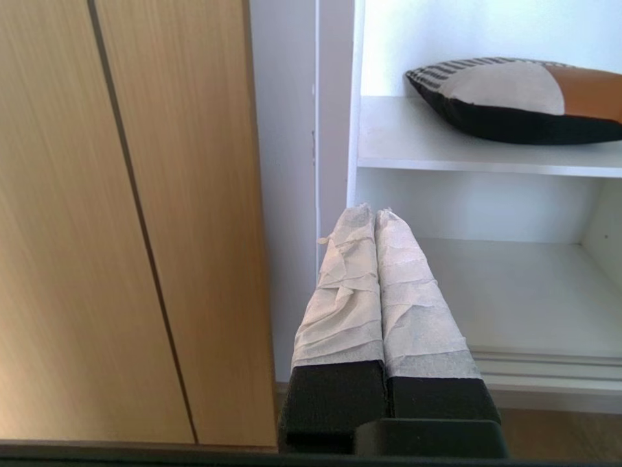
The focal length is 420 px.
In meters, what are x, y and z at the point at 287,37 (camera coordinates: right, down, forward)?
(-0.033, -0.287, 0.620)

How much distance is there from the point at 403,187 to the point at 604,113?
1.860 ft

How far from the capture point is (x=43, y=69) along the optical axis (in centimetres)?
58.2

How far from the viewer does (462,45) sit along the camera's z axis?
1.034m

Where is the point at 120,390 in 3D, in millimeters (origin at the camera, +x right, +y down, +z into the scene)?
(-381, 315, 852)

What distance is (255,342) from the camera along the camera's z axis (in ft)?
2.505

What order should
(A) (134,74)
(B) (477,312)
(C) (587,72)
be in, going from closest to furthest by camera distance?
(A) (134,74)
(C) (587,72)
(B) (477,312)

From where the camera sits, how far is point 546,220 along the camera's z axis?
123.3cm

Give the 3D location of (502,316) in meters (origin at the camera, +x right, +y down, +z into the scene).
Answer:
(0.474, 0.206, 1.012)

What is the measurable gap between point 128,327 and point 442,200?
2.917 feet

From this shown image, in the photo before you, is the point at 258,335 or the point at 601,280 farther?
the point at 601,280

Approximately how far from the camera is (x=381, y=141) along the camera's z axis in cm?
82.6

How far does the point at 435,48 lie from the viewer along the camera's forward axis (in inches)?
41.00

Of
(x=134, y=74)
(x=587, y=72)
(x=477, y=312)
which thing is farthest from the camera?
(x=477, y=312)

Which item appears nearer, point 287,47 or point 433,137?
point 287,47

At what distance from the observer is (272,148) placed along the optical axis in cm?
69.8

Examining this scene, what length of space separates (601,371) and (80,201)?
1095mm

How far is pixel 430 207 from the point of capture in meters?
1.234

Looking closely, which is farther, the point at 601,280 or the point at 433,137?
the point at 601,280

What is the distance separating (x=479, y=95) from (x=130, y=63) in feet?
1.861

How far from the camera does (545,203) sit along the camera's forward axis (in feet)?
3.964

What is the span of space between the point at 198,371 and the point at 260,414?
158 millimetres

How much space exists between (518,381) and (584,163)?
478 mm
